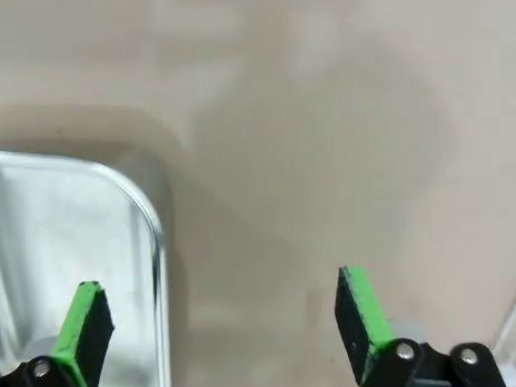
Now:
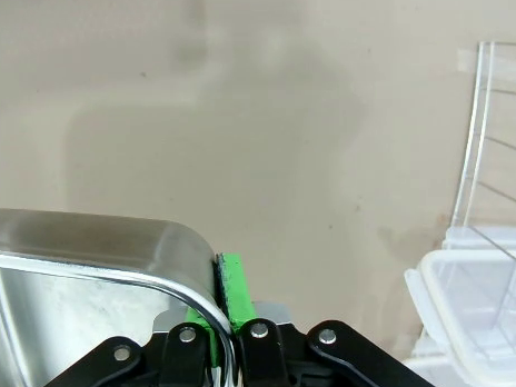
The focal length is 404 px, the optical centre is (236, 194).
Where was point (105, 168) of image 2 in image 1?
[6, 252]
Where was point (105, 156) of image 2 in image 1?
[4, 236]
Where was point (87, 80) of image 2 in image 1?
out of view
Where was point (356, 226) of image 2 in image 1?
hidden
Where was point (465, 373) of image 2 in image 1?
out of view
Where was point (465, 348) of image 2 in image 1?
out of view
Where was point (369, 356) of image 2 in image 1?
on the gripper
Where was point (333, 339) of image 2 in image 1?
on the gripper
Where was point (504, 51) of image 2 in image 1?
out of view
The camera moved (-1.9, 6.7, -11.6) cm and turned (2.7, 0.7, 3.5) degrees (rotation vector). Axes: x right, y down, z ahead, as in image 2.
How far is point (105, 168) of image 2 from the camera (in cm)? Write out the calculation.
In image 1: (6, 252)
Lens distortion: too large to triangulate
Depth by eye ≈ 30.0 cm
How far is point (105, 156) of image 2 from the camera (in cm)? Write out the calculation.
In image 1: (4, 236)
Lens distortion: too large to triangulate
Depth by eye ≈ 29.7 cm
